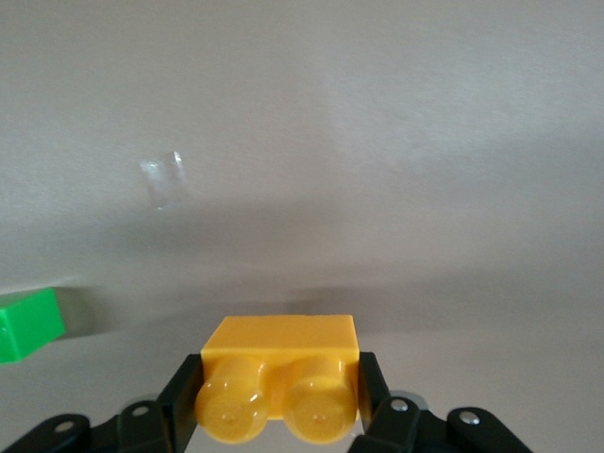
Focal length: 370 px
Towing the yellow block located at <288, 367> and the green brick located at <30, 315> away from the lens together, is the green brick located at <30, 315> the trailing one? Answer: no
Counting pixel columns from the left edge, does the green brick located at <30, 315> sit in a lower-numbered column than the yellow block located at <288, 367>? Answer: yes
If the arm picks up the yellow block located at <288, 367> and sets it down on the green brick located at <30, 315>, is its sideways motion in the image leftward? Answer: yes
